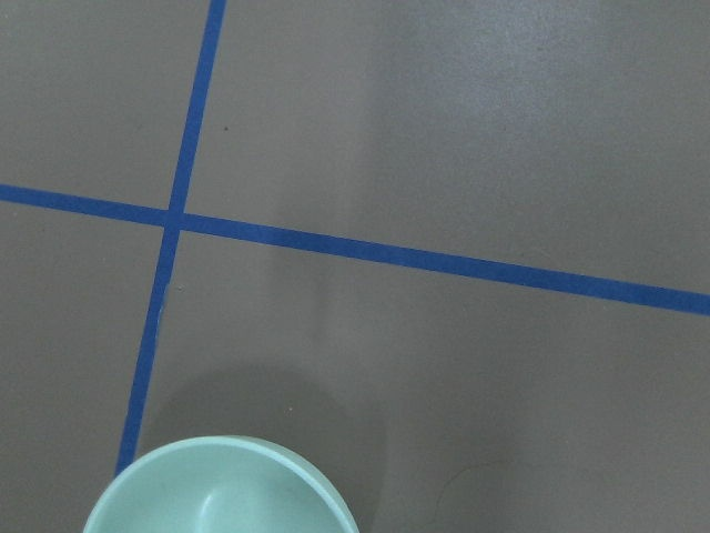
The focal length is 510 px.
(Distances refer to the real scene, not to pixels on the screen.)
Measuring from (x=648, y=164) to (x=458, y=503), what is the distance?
195 mm

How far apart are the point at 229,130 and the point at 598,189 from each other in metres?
0.20

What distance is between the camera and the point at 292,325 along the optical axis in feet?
0.92

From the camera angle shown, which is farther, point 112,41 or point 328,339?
point 112,41

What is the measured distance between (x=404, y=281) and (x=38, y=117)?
24.7cm

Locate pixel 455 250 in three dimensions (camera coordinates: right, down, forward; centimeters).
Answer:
(5.3, -0.8, 26.8)

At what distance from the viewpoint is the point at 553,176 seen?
263 millimetres

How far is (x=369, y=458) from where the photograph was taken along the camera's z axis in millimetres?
268

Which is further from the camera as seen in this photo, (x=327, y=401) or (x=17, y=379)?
(x=17, y=379)

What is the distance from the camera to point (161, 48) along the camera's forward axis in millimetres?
304

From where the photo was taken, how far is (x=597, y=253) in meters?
0.26

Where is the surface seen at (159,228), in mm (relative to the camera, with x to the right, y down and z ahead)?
(-113, -21, 296)

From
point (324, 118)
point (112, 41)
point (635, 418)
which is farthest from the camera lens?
point (112, 41)

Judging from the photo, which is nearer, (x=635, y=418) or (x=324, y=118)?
(x=635, y=418)

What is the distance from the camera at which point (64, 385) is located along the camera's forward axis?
0.30m

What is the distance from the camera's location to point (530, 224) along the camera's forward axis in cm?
26.3

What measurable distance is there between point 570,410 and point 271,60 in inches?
9.74

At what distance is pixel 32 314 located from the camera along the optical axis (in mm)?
305

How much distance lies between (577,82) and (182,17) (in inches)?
8.94

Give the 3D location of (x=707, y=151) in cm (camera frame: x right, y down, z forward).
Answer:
(17.4, -5.6, 25.2)

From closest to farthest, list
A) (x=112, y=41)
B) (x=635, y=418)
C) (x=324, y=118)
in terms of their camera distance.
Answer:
1. (x=635, y=418)
2. (x=324, y=118)
3. (x=112, y=41)

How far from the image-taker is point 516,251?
26.3 cm

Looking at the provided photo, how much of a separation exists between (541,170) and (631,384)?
0.12m
